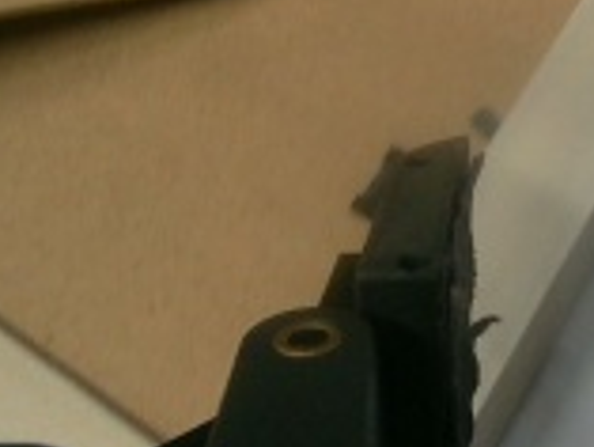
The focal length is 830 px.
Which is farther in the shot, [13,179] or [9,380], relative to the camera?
[13,179]

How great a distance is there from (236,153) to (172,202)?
1.6 cm

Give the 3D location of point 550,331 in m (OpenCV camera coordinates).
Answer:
(0.044, 0.019, 0.138)

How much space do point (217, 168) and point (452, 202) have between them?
9.5cm

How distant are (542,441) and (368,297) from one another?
74mm

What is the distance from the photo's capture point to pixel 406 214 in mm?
87

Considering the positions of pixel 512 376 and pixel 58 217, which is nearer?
pixel 512 376

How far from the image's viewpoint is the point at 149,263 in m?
0.173

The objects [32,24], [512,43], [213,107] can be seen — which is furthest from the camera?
[32,24]

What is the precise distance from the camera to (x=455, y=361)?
0.255ft

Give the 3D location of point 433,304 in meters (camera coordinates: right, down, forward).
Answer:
(0.012, 0.007, 0.075)

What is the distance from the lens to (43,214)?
0.617 feet

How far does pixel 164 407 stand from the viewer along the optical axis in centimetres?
14.4

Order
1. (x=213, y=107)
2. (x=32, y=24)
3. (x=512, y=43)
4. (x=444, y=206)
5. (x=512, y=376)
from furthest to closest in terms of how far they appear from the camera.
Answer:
1. (x=32, y=24)
2. (x=213, y=107)
3. (x=512, y=43)
4. (x=512, y=376)
5. (x=444, y=206)

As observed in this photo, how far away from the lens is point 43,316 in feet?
0.576

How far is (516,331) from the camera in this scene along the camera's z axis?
0.133 meters

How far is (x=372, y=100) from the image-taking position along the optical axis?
17.0 centimetres

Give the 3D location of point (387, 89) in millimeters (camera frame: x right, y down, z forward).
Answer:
(19, -28, 169)

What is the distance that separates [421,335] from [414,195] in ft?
0.069

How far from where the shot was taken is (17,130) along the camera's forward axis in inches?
7.88

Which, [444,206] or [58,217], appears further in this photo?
[58,217]

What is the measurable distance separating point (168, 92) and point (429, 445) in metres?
0.128

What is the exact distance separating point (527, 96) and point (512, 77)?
0.010 meters
